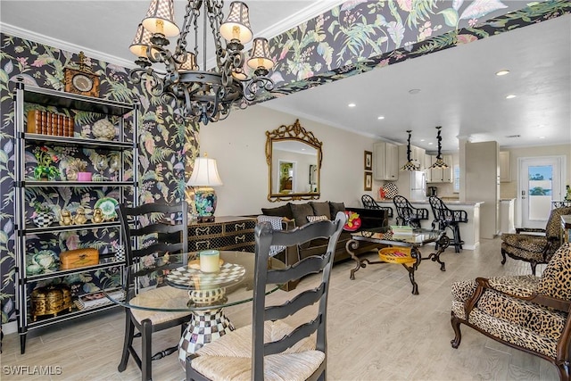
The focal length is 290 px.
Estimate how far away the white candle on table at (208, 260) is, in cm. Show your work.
Opposite edges: (210, 249), (210, 273)
Real size ~ 14.6 cm
Size in pixels = 273 - 249 = 24 px
Depth = focal length * real size / size in pixels = 290 * 14.6 / 24 = 176.4 cm
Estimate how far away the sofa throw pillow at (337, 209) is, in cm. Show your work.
Opposite edges: (333, 201), (333, 219)
Real size ~ 33.4 cm
Size in pixels = 219 - 201 = 18 px
Depth = focal length * real size / size in pixels = 290 * 33.4 / 18 = 538.1 cm
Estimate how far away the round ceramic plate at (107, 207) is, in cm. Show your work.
Opposite edges: (94, 207), (117, 207)
Real size ~ 23.1 cm
Size in pixels = 117 - 94 = 23 px
Depth = focal length * real size / size in pixels = 290 * 23.1 / 23 = 291.3 cm
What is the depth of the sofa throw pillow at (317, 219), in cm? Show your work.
Opposite edges: (306, 219), (328, 218)
Real size ~ 32.4 cm
Size in pixels = sqrt((328 - 306)**2 + (219 - 218)**2) = 22 px
Depth = focal length * real size / size in pixels = 290 * 32.4 / 22 = 427.1 cm
